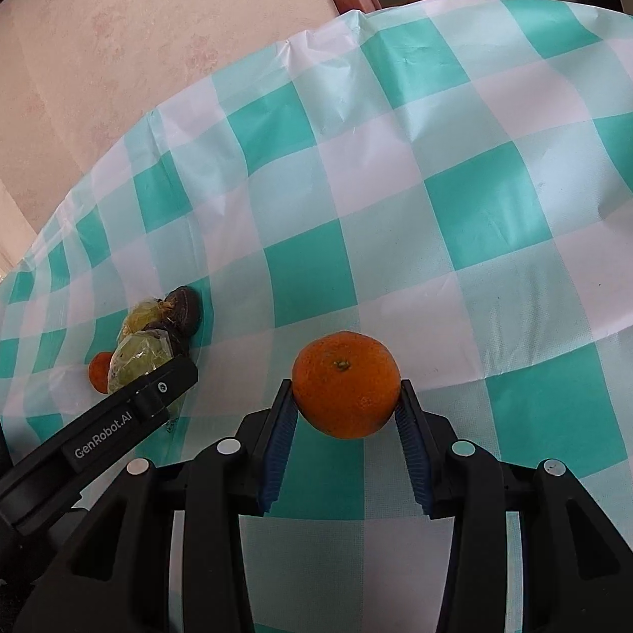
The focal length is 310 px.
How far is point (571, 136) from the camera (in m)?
0.114
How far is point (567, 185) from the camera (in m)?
0.121
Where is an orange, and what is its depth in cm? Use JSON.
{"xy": [345, 377], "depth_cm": 10.3}
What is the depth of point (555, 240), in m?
0.127
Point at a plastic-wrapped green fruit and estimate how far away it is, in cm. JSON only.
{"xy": [141, 352], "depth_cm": 15.8}
